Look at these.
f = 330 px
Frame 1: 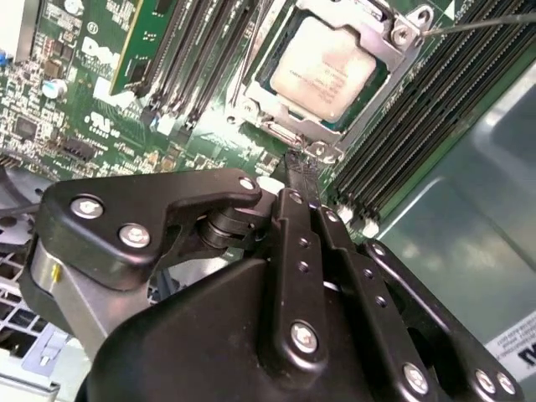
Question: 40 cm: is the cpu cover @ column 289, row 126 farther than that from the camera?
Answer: No

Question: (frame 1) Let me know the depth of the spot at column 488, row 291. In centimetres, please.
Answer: Approx. 13.8 cm

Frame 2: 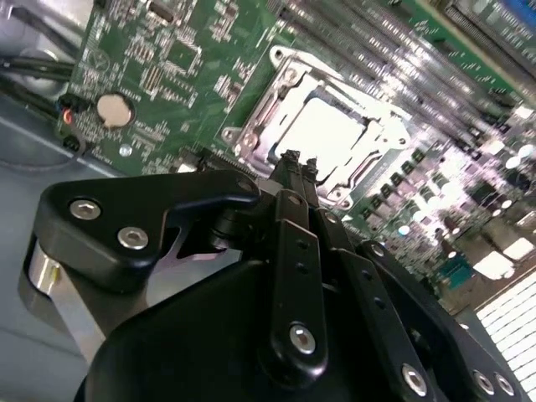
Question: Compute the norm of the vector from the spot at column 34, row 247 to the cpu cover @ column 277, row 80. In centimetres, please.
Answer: Approx. 15.0 cm

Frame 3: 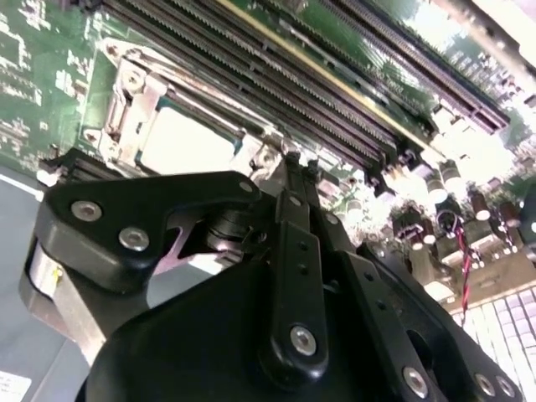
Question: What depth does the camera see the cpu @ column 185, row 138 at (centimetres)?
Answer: Approx. 15.8 cm

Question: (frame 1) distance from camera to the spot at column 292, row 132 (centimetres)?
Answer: Approx. 18.6 cm

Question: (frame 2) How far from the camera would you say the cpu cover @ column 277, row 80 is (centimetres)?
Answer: Approx. 18.8 cm

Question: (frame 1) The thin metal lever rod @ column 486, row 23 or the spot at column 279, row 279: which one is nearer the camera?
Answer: The spot at column 279, row 279

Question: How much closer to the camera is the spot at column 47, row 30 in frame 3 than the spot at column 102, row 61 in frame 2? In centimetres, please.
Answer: 5.0 cm

